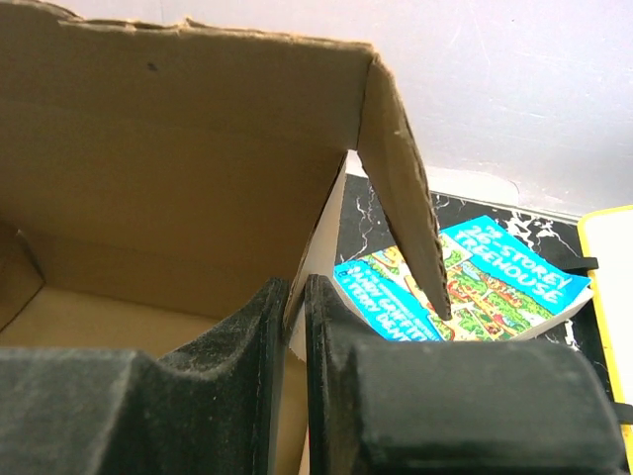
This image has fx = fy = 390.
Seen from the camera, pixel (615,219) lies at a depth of 39.5 cm.
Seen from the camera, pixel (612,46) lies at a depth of 36.9 cm.
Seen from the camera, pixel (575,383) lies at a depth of 3.6 cm.
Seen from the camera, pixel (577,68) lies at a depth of 38.9 cm.
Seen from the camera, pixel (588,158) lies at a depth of 44.1 cm.
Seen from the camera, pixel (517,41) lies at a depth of 38.7 cm.
